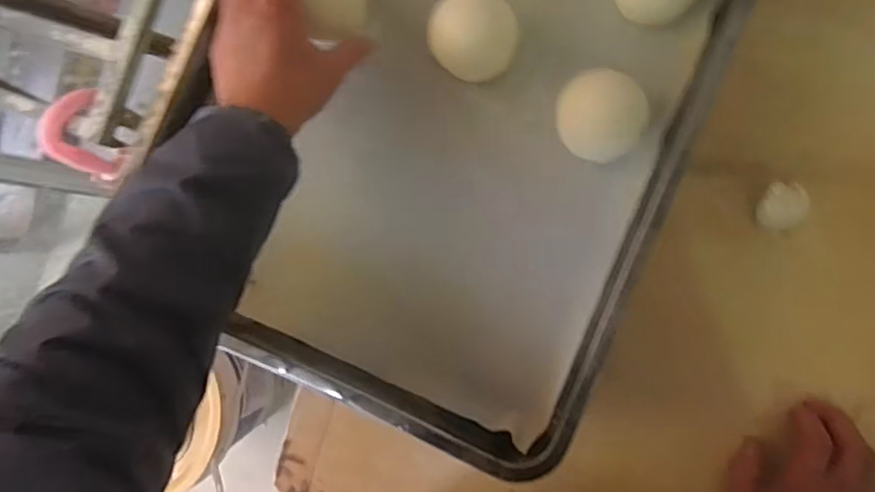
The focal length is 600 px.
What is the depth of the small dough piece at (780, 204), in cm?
50.4
